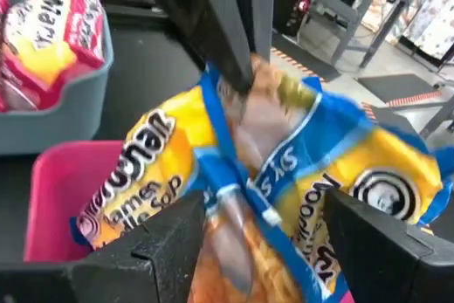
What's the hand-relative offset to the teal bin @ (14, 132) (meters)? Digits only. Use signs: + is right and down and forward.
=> (-0.160, -0.006, 0.081)
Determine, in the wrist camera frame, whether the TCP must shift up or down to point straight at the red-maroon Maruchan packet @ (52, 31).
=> up
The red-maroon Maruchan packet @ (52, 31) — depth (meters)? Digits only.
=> 0.188
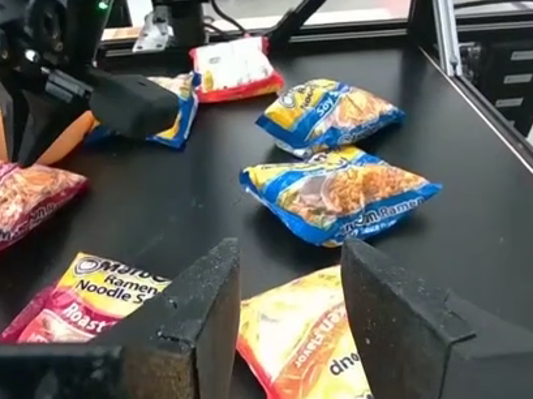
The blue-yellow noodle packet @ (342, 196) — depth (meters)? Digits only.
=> 0.343
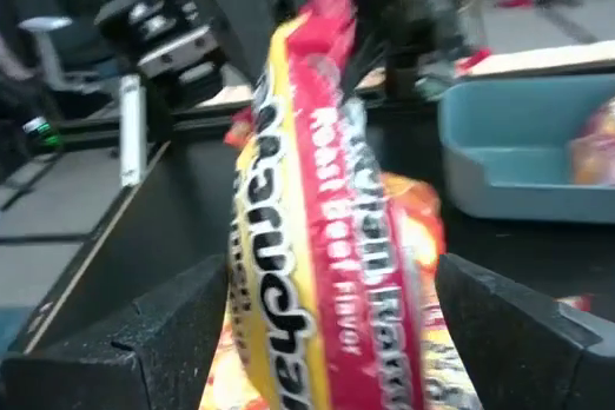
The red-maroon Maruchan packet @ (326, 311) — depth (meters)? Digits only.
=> 0.087
